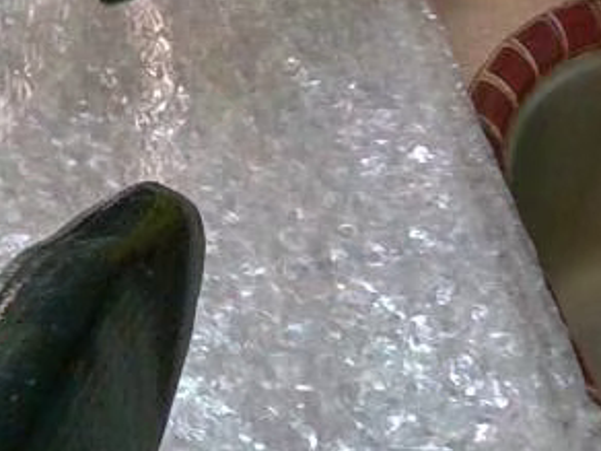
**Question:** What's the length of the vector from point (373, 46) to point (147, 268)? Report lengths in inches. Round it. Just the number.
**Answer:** 8

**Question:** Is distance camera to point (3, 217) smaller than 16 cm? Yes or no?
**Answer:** No.

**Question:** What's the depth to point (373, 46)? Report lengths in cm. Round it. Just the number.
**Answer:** 26

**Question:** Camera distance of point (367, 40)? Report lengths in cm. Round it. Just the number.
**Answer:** 27

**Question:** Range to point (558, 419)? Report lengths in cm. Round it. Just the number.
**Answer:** 17

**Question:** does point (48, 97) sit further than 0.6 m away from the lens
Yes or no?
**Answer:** No.

